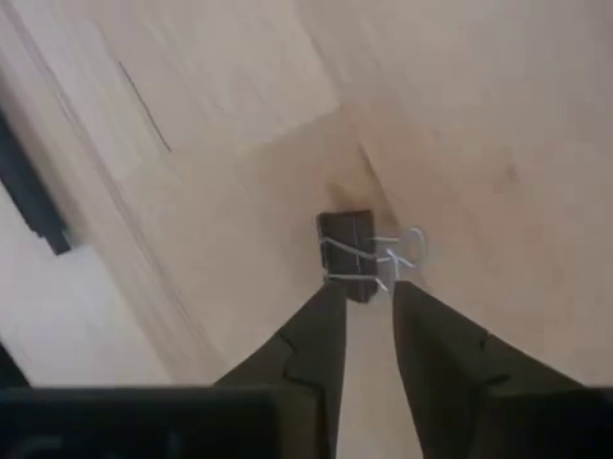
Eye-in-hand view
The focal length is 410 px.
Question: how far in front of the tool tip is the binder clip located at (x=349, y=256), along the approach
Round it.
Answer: About 4 centimeters

